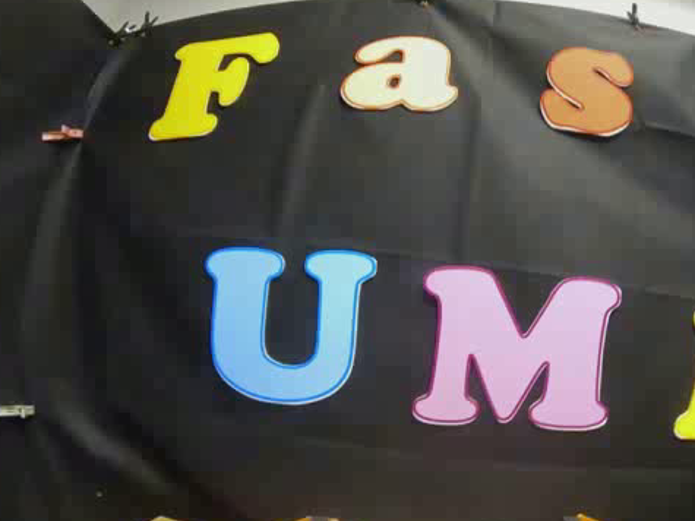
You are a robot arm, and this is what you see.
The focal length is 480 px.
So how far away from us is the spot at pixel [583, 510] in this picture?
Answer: ~685 mm.
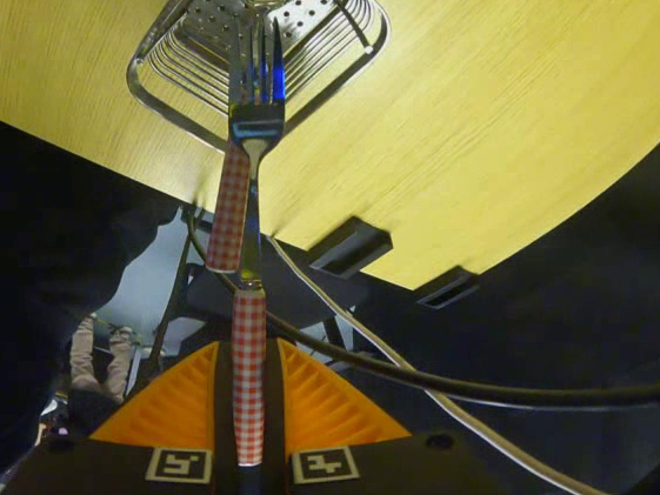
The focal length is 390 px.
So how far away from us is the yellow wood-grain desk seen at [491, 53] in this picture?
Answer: ~216 mm.
